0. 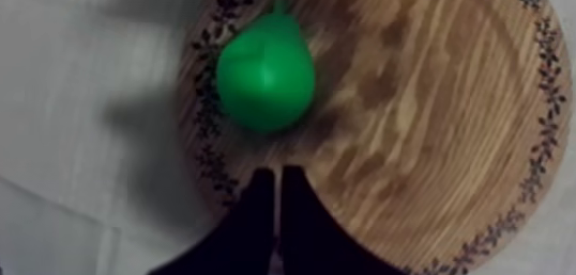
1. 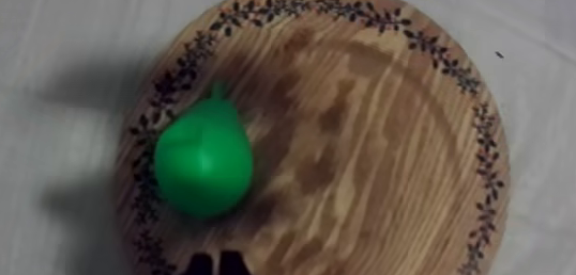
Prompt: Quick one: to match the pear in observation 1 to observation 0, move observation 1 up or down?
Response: up

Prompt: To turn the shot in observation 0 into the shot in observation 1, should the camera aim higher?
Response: yes

